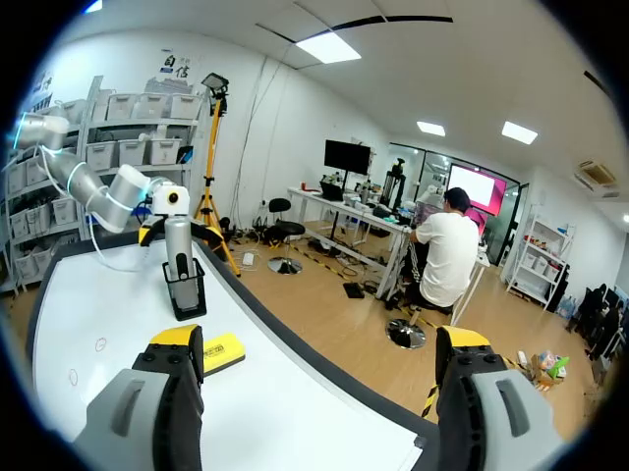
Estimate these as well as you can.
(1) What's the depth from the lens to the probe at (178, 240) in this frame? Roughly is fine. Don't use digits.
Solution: Eleven inches.
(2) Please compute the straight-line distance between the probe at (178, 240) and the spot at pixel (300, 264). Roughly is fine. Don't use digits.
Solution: Eighty-one inches.
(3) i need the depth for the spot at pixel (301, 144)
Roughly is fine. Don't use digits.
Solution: One hundred twenty-four inches.
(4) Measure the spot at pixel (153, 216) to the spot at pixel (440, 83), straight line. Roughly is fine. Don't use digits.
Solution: One hundred thirty inches.
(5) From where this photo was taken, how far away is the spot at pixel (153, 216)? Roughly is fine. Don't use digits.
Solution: Thirteen inches.
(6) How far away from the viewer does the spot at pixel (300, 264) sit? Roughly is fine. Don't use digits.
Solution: Ninety-two inches.
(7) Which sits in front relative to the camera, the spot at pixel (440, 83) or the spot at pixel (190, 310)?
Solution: The spot at pixel (190, 310).
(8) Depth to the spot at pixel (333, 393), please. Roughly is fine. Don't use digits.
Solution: Ten inches.
